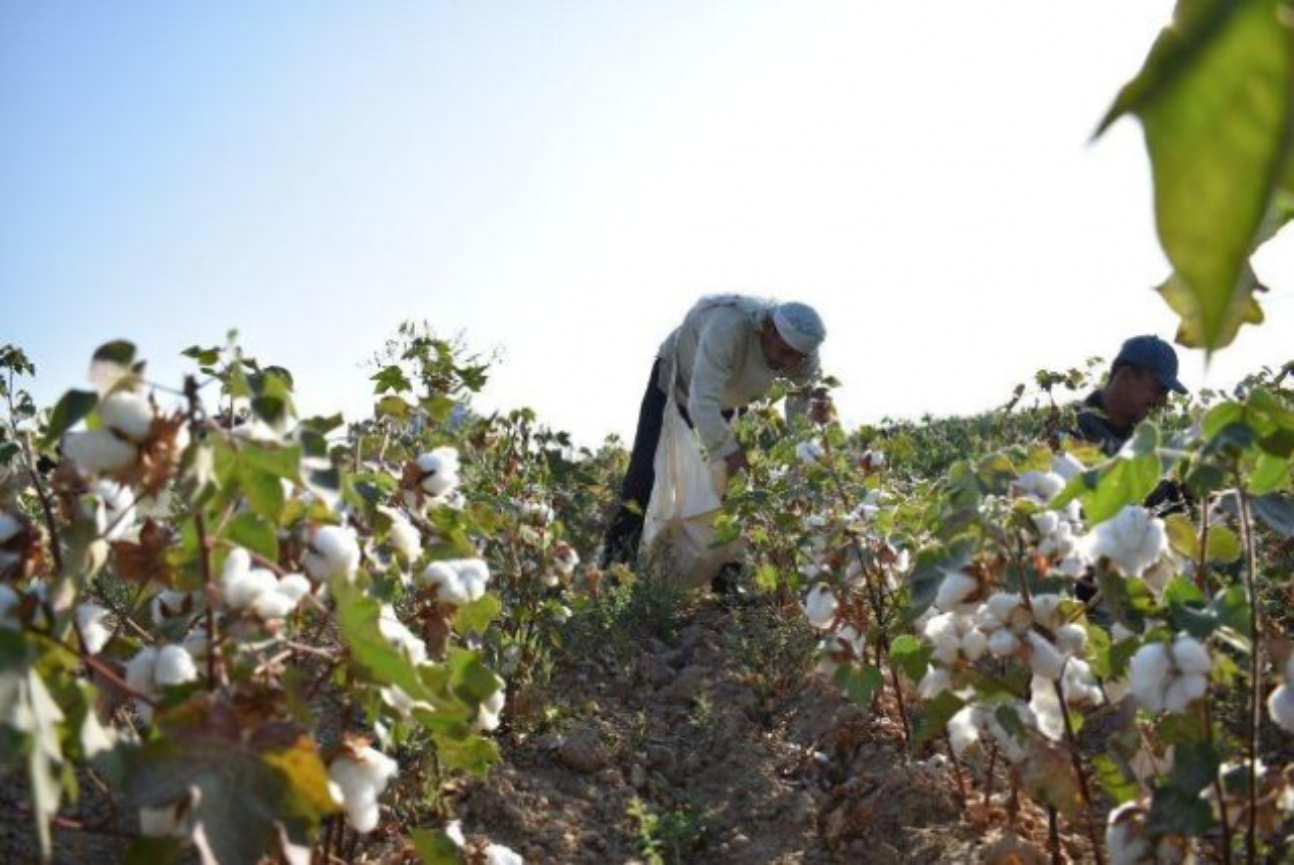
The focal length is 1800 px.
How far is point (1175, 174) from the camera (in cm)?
77.8
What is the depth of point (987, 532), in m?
2.13
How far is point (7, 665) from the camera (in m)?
1.45
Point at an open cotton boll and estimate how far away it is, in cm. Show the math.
Pixel: (362, 785)
Opposite edges: (360, 833), (364, 748)
Apparent span = √((364 - 360)² + (833 - 748)²) = 85 px
Actual span ≈ 8.4 cm
Distance = focal length · actual span / apparent span = 1800 · 8.4 / 85 = 177.9 cm
